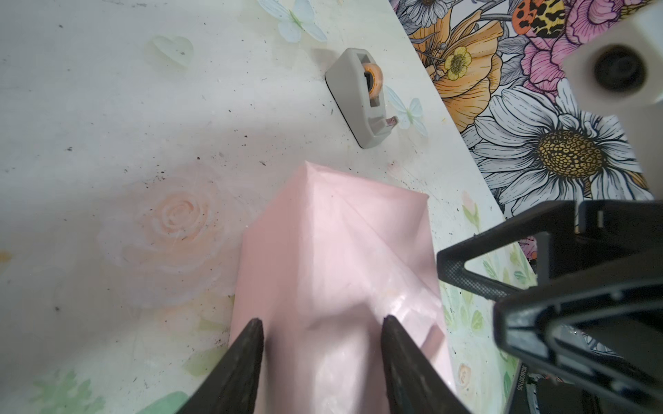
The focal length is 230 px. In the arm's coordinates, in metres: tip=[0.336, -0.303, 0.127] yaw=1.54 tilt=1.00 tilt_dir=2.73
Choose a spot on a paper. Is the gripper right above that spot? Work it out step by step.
Paper: at (330, 258)
Where the gripper would land: (321, 333)
Offset right in the image ≈ -0.003 m
Offset up in the image ≈ 0.026 m
Image right, in the arm's axes = (cos(yaw), sin(yaw)) = (cos(1.54), sin(1.54)) = (0.031, 1.000)
Image up, in the arm's axes = (-sin(yaw), cos(yaw)) = (-1.000, 0.031)
Move = offset right × image right + offset up × image up = -0.003 × (0.031, 1.000) + 0.026 × (-1.000, 0.031) = (-0.026, -0.002) m
New position = tip + move = (0.336, -0.303) + (-0.026, -0.002) = (0.310, -0.305) m
Distance to move = √((-0.026)² + (-0.002)²) = 0.026 m
Lined up (within 0.02 m)? 0.026 ≥ 0.02, so no
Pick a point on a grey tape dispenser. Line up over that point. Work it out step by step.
Grey tape dispenser: at (358, 100)
Where the gripper would land: (321, 333)
Offset right in the image ≈ 0.105 m
Offset up in the image ≈ 0.244 m
Image right, in the arm's axes = (cos(yaw), sin(yaw)) = (cos(1.54), sin(1.54)) = (0.031, 1.000)
Image up, in the arm's axes = (-sin(yaw), cos(yaw)) = (-1.000, 0.031)
Move = offset right × image right + offset up × image up = 0.105 × (0.031, 1.000) + 0.244 × (-1.000, 0.031) = (-0.241, 0.113) m
New position = tip + move = (0.336, -0.303) + (-0.241, 0.113) = (0.095, -0.190) m
Distance to move = √((-0.241)² + 0.113²) = 0.266 m
Lined up already (within 0.02 m)? 0.266 ≥ 0.02, so no
